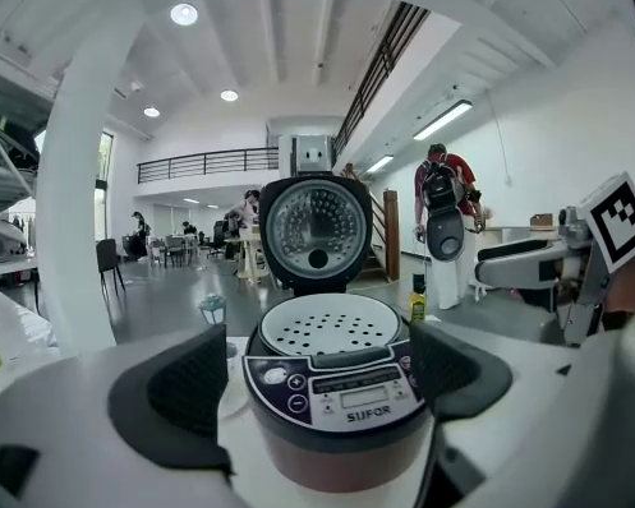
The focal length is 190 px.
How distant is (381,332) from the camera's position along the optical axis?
0.333 metres

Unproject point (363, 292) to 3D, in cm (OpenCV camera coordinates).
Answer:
(55.5, 47.9, 230.3)

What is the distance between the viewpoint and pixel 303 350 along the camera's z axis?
304 millimetres

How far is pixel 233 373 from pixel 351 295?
0.357m

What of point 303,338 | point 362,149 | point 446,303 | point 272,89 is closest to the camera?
point 303,338

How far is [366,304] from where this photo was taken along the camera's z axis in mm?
399

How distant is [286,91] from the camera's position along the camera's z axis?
15.878ft

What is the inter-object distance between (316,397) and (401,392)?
0.075 meters

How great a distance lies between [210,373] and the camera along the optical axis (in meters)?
0.088

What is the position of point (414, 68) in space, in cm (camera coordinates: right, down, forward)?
(102.1, -191.9, 133.7)

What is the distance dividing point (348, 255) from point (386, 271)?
7.914ft

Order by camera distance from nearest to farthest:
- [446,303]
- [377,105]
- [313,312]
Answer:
[313,312] → [446,303] → [377,105]

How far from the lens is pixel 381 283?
255.3 centimetres

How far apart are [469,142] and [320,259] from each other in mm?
3256

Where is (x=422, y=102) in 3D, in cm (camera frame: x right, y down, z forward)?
(145.9, -206.7, 198.1)

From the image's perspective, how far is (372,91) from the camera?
252.2cm

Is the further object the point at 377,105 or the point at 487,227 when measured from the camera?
the point at 377,105

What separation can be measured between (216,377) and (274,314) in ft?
0.907

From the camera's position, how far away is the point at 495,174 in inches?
72.23

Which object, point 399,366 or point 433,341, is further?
point 399,366

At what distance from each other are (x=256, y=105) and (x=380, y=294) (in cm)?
634.7

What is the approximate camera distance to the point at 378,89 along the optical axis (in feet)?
7.177

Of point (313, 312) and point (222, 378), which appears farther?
point (313, 312)
